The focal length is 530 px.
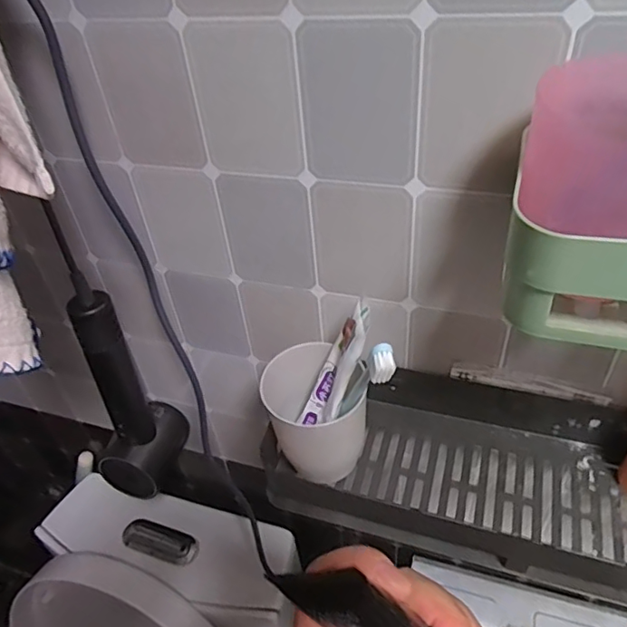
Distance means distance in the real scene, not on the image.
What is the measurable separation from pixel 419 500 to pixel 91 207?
0.39 meters

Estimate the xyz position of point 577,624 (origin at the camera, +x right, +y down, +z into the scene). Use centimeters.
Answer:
(29.4, 34.7, 58.7)

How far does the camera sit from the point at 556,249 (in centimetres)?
22.0

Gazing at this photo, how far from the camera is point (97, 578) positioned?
24.21 inches

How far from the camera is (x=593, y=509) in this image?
0.41 m

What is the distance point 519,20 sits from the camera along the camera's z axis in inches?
10.48

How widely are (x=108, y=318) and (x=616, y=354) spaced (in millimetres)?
425

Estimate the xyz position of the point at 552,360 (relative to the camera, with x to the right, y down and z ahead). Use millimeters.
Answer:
(183, 36, 404)

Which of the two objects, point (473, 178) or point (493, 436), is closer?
point (473, 178)

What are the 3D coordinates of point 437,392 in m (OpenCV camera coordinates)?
(0.112, 0.072, 0.477)

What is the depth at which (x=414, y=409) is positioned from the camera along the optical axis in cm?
48.5

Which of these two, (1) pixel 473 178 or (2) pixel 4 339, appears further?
(1) pixel 473 178

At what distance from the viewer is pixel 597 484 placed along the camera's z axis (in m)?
0.42

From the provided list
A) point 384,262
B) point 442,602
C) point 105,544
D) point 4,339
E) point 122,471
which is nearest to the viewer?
point 442,602

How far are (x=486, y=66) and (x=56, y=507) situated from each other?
80.5 cm

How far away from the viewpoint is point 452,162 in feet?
1.06

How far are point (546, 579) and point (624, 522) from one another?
0.927ft

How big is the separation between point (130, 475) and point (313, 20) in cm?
49.8

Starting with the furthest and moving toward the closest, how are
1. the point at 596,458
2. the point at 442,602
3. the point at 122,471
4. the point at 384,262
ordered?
the point at 122,471 → the point at 596,458 → the point at 384,262 → the point at 442,602

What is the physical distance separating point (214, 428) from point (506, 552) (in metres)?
0.39

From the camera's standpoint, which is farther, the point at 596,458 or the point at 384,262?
the point at 596,458

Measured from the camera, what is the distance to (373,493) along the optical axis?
43.3 centimetres

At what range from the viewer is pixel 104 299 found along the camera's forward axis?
1.594 feet
